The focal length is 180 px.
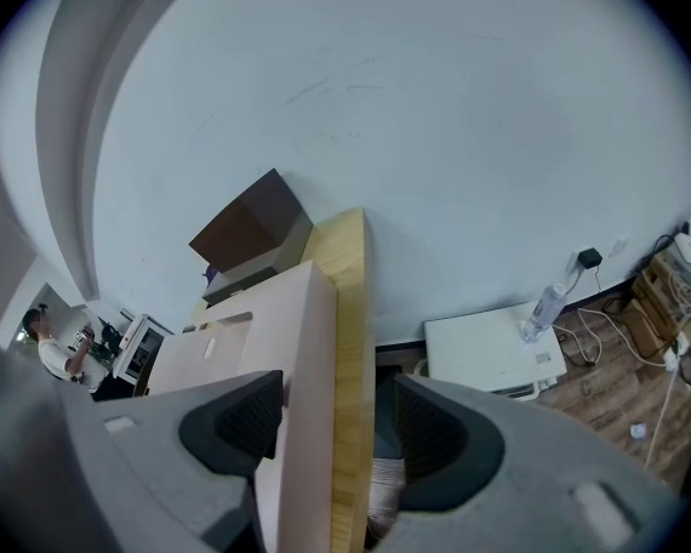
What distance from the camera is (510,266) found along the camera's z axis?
41.4cm

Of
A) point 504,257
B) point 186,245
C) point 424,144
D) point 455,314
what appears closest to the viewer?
point 424,144

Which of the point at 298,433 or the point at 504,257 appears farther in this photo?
the point at 504,257

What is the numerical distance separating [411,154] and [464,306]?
49.9 centimetres

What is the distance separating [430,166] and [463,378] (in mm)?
563

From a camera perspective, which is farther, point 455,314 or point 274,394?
point 455,314

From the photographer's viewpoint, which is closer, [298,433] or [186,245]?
[298,433]

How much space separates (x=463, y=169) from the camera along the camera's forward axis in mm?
284

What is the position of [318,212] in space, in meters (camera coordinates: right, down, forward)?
(-0.058, -0.138, 0.385)

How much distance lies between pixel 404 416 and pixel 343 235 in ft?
0.908

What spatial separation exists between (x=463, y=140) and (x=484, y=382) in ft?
1.975

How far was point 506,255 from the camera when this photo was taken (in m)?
0.395

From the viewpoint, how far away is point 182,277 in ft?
1.974

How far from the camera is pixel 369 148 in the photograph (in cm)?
28.5

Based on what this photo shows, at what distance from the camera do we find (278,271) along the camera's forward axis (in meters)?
0.267

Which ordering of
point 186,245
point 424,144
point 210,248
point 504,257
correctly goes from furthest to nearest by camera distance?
point 186,245
point 504,257
point 210,248
point 424,144

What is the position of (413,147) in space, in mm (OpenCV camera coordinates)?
(118, -223, 274)

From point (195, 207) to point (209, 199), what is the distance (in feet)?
0.195

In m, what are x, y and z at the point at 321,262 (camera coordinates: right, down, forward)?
(-0.037, -0.022, 0.288)

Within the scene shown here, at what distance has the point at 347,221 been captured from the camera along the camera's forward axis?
1.123 feet

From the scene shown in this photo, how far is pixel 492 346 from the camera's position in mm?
464

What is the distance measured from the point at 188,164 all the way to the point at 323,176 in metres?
0.315

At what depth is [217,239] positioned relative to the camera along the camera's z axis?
0.287 meters
